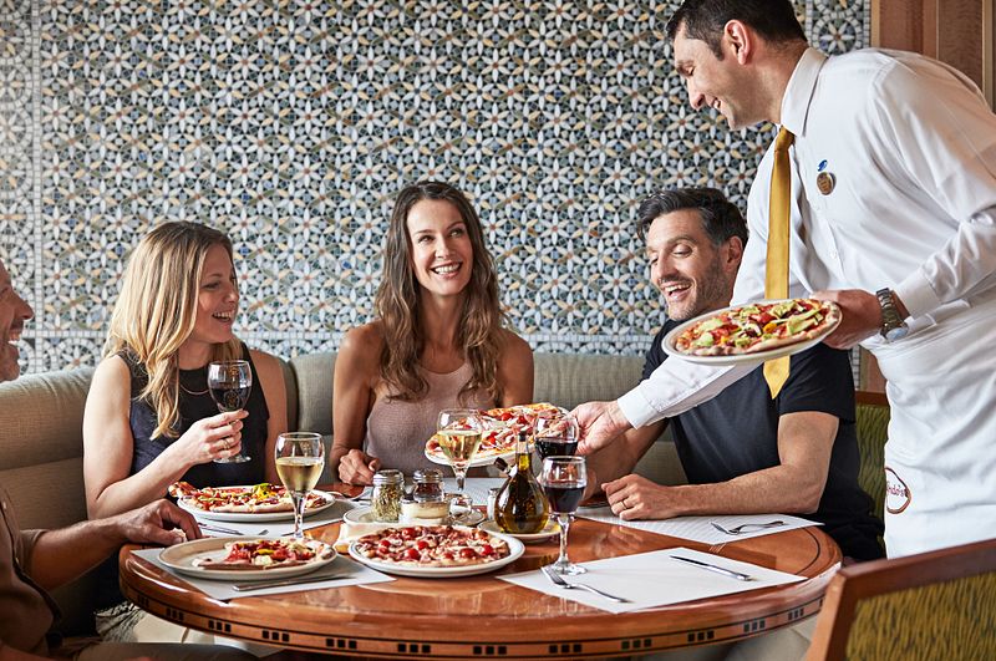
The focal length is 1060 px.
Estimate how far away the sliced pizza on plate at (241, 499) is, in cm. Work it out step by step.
Edges: (172, 497), (333, 500)
Real span ≈ 35.4 cm
Span in the image = √((333 - 172)² + (500 - 497)²) = 161 px
Depth = focal length · real span / span in the image = 1060 · 35.4 / 161 = 233.1 cm
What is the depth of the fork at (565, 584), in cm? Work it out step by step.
Edges: (542, 567), (625, 603)
Real span ≈ 14.7 cm
Span in the image = √((625 - 542)² + (603 - 567)²) = 90 px
Depth = focal length · real span / span in the image = 1060 · 14.7 / 90 = 173.1 cm
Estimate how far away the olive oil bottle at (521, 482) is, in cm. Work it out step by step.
Edges: (517, 435), (544, 528)
Real span ≈ 19.1 cm
Span in the image = √((544 - 517)² + (528 - 435)²) = 97 px
Depth = focal length · real span / span in the image = 1060 · 19.1 / 97 = 208.7 cm
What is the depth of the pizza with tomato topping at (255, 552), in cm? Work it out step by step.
Edges: (196, 559), (334, 551)
Real span ≈ 23.9 cm
Span in the image = √((334 - 196)² + (559 - 551)²) = 138 px
Depth = focal length · real span / span in the image = 1060 · 23.9 / 138 = 183.6 cm
